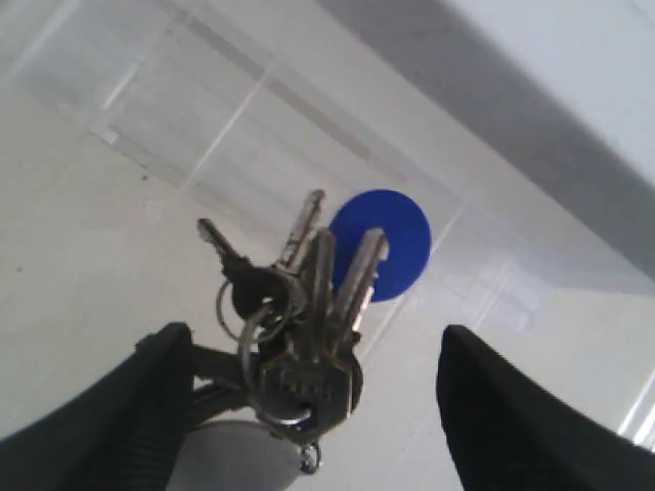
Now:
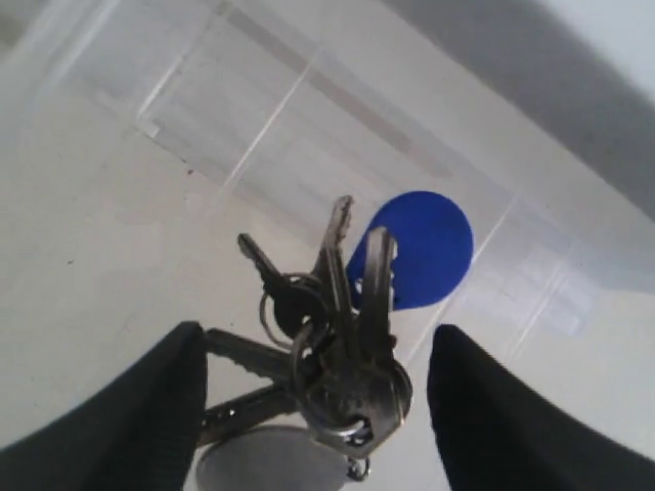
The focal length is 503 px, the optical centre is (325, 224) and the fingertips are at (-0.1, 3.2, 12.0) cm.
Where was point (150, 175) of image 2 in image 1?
[108, 181]
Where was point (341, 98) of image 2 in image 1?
[299, 105]
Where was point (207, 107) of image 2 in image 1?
[166, 113]
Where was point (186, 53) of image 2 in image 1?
[145, 59]
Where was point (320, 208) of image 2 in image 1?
[285, 213]
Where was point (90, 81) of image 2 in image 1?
[44, 84]
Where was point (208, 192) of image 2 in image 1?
[167, 197]
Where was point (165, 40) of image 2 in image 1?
[122, 45]
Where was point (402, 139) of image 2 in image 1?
[362, 148]
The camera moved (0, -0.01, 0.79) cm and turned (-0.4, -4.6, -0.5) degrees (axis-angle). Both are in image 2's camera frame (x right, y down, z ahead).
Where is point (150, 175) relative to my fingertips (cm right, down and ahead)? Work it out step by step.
Match in image 1: (108, 181)
Lens distortion: small
Without the rotation = (108, 181) rotated by (0.4, 4.6, 0.5) degrees = (155, 177)
Parallax in x = 155 - 150 = 5 px, too small to triangulate
Estimated depth: about 26.4 cm
Right of the camera = (x - centre x) * depth / focal length = (150 - 325) * 26.4 / 503 = -9.2 cm
Down from the camera = (y - centre y) * depth / focal length = (175 - 224) * 26.4 / 503 = -2.6 cm
Offset = (right, down, depth) - fingertips = (-9.2, -2.6, 26.4) - (-0.1, 3.2, 12.0) = (-9.1, -5.8, 14.4) cm
Between the fingers? no
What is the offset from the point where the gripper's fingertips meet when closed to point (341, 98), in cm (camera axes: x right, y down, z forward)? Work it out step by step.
Match in image 1: (299, 105)
Lens distortion: small
Without the rotation = (299, 105) rotated by (0.4, 4.6, 0.5) degrees = (340, 101)
Parallax in y = 101 - 98 = 3 px, too small to triangulate
Estimated depth: about 29.7 cm
Right of the camera = (x - centre x) * depth / focal length = (341 - 325) * 29.7 / 503 = 0.9 cm
Down from the camera = (y - centre y) * depth / focal length = (98 - 224) * 29.7 / 503 = -7.4 cm
Offset = (right, down, depth) - fingertips = (0.9, -7.4, 29.7) - (-0.1, 3.2, 12.0) = (1.0, -10.6, 17.7) cm
Between the fingers? no
